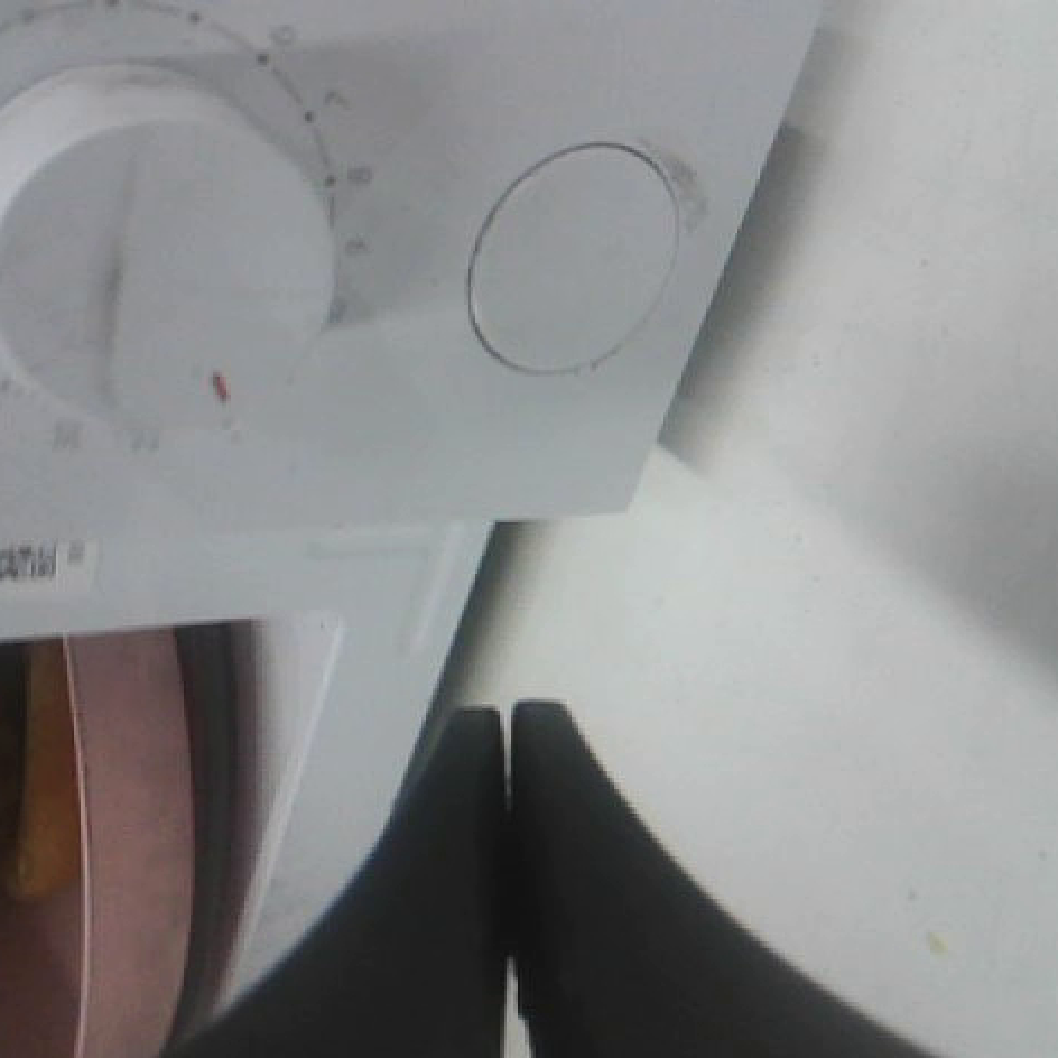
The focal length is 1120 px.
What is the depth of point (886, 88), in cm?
16.5
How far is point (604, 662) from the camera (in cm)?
21.4
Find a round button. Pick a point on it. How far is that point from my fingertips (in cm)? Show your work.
Where the fingertips would meet: at (484, 787), depth ≈ 12.0 cm
Round button: at (574, 261), depth ≈ 15.8 cm
Ahead = object depth − fingertip depth = 15.8 − 12.0 = 3.8 cm
Right of the fingertips ≈ 1.3 cm
Down from the fingertips ≈ -6.4 cm
Straight-line distance = √(ahead² + right² + down²) = √(3.8² + 1.3² + (-6.4)²) = 7.6 cm
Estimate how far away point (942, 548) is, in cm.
15.4
